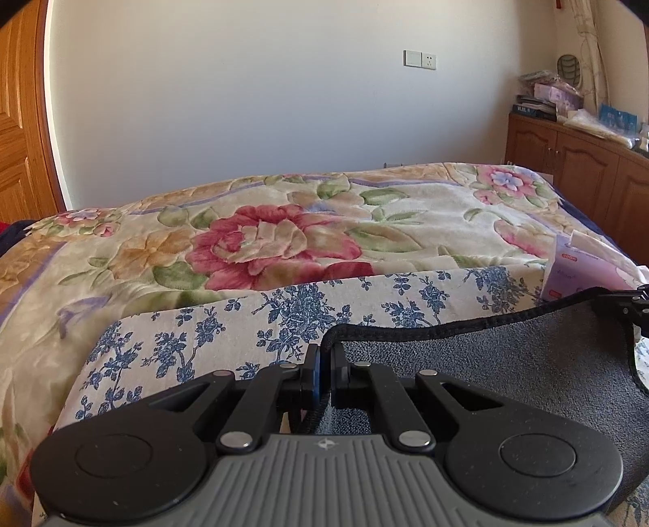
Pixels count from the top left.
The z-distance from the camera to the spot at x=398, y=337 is 18.3 centimeters.
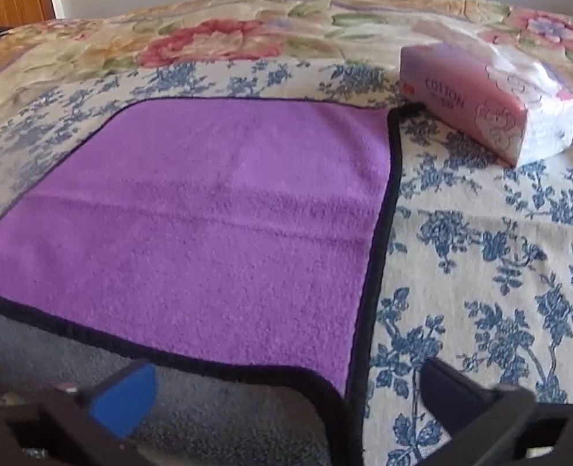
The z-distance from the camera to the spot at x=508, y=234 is 24.7 centimeters.
